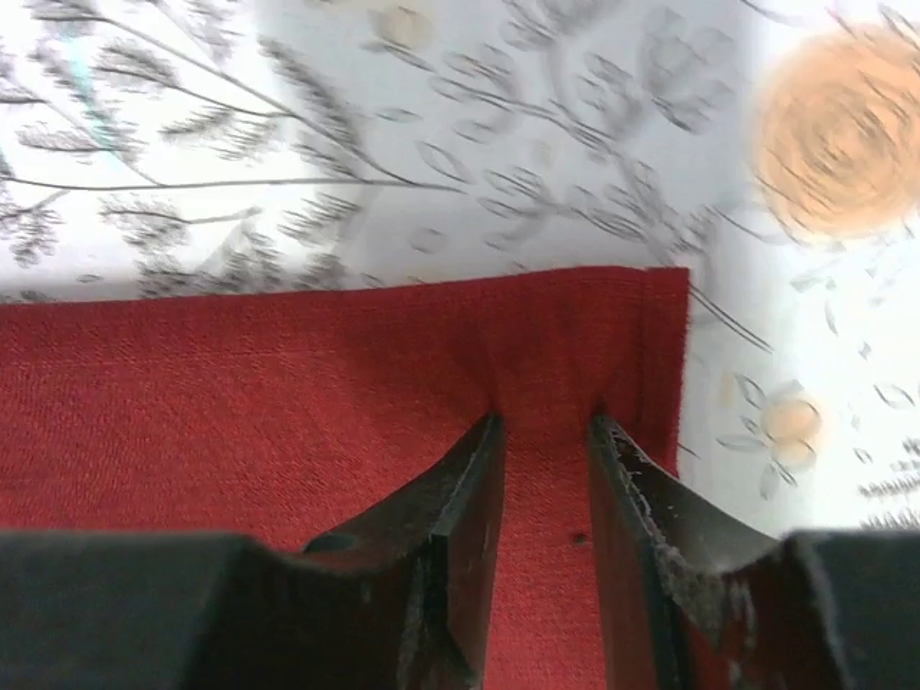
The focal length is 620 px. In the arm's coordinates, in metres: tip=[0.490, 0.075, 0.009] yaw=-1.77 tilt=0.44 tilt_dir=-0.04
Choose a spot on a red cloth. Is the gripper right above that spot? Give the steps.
Red cloth: at (239, 413)
Where the gripper would land: (545, 422)
Offset right in the image: about -0.078 m
Offset up in the image: about 0.001 m
Image right, in the arm's axes = (cos(yaw), sin(yaw)) = (cos(-1.77), sin(-1.77)) = (-0.198, -0.980)
Image up, in the arm's axes = (-sin(yaw), cos(yaw)) = (0.980, -0.198)
Move = offset right * image right + offset up * image up = -0.078 * (-0.198, -0.980) + 0.001 * (0.980, -0.198) = (0.016, 0.076) m
Goal = tip + move = (0.490, 0.075) + (0.016, 0.076) = (0.506, 0.151) m
Length of the move = sqrt(0.016^2 + 0.076^2) = 0.078 m
Lined up (within 0.02 m)? 0.078 >= 0.02, so no
